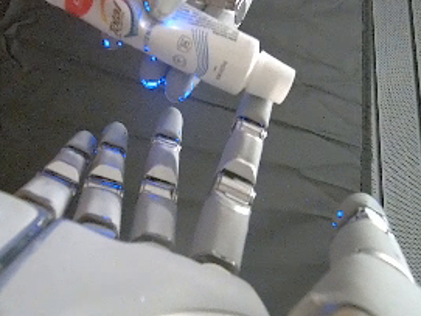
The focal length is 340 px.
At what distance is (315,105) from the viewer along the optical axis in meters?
0.789

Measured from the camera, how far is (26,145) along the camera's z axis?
0.485 meters

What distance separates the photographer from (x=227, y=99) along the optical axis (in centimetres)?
67.3

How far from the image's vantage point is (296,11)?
2.688 ft

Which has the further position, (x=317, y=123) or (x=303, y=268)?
(x=317, y=123)

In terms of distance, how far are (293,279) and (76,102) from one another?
1.624 ft

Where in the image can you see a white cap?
(269, 78)

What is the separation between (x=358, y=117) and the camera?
845 mm

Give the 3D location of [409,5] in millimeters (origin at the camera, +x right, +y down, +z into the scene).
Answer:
(918, -655, 1714)

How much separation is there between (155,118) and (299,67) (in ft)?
1.201

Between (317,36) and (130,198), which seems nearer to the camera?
(130,198)

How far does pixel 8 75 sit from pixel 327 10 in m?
0.725

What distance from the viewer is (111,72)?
1.869 ft

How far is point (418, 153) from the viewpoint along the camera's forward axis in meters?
1.461

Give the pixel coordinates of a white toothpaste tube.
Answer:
(204, 50)

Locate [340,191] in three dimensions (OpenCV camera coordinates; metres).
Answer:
(0.279, 0.066, 0.776)

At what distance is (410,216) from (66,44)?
137.4 cm

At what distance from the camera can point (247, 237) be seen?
64.2 centimetres

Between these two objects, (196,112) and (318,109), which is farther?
(318,109)
